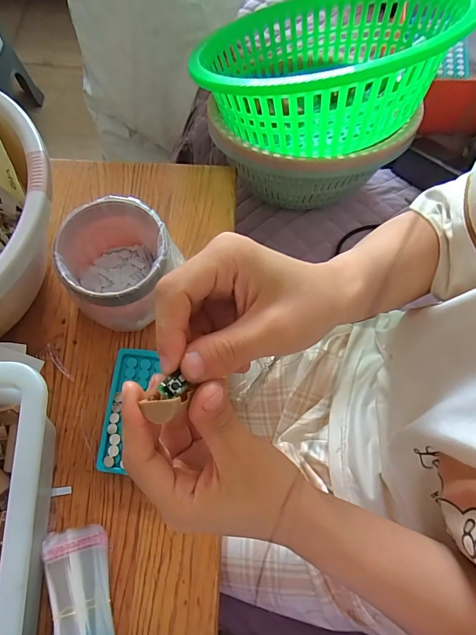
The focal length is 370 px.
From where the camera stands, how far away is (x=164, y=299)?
15.9cm

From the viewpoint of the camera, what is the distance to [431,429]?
0.277 meters

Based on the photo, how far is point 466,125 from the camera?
0.652 meters

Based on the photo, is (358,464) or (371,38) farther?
(371,38)

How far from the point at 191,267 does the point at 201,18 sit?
2.253ft

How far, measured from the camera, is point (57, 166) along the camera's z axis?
49.4 centimetres

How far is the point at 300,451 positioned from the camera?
1.342 feet

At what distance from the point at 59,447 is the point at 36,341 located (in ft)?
0.409

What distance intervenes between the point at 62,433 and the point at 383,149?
19.88 inches

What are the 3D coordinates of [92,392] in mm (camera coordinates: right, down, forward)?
(-165, 87, 392)

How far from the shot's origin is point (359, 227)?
605 mm

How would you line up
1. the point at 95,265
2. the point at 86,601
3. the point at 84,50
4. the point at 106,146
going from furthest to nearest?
1. the point at 106,146
2. the point at 84,50
3. the point at 95,265
4. the point at 86,601

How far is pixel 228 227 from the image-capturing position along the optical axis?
502mm

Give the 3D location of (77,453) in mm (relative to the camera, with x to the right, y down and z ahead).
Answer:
(-174, 148, 364)

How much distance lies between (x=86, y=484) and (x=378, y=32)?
0.705 m

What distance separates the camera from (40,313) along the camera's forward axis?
415 mm

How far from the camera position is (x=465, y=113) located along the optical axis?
0.636m

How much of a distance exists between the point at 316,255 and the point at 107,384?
363mm

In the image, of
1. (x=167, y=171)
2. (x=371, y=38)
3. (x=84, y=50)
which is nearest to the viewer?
(x=167, y=171)

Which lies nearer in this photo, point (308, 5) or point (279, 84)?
point (279, 84)

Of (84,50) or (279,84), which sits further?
(84,50)

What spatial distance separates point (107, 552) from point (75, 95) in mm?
1394

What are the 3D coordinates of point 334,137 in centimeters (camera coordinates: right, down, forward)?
(10.6, -20.2, 47.0)
